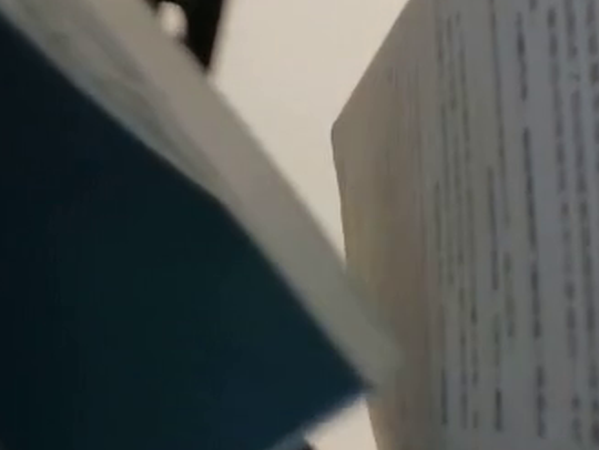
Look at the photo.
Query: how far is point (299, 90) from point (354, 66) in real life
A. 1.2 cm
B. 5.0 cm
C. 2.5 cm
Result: B
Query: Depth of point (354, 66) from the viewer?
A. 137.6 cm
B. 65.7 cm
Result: B
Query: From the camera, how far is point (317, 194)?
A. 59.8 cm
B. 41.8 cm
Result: A
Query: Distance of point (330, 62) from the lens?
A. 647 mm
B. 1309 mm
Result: A
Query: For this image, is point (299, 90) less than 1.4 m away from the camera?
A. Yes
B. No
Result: A
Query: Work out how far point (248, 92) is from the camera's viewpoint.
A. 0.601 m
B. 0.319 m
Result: A
